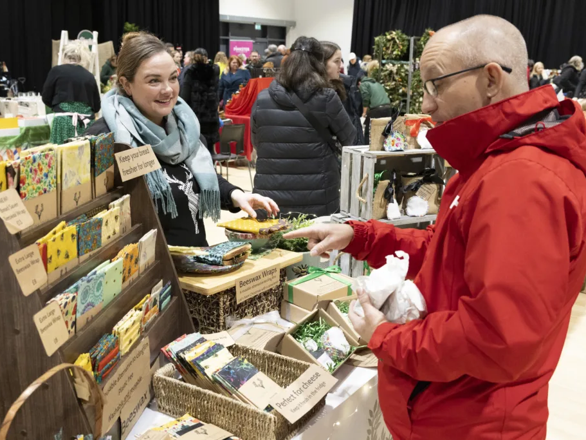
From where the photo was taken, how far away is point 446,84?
45.4 inches

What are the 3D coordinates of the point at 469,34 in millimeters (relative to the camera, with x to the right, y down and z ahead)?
(350, -368, 1126)

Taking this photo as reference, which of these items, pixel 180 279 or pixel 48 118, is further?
pixel 48 118

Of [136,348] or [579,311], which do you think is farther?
[579,311]

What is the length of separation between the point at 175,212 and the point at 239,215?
4.60m

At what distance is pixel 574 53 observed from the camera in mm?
15556

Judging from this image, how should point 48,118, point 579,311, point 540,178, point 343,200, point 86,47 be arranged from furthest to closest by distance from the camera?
point 86,47
point 48,118
point 579,311
point 343,200
point 540,178

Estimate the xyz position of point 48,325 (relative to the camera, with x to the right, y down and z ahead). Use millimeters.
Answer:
(-471, 203, 1071)

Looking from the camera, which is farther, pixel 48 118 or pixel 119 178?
pixel 48 118

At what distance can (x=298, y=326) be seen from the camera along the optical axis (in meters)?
1.85

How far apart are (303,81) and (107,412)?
277cm

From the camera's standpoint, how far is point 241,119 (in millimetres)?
9738

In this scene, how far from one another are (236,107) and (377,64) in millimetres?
2721

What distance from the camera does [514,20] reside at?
640 inches

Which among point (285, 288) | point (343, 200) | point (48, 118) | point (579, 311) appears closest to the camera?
point (285, 288)

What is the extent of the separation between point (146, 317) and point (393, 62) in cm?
967

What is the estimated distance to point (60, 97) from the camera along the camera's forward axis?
20.3 feet

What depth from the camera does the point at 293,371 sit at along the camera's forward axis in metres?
1.56

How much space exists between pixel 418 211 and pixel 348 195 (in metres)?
0.46

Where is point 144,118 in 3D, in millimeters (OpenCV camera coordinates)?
(-556, -380, 2088)

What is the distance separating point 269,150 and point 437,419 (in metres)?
2.83

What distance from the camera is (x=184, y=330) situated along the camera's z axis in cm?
172

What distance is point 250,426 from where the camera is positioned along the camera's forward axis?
1324 millimetres
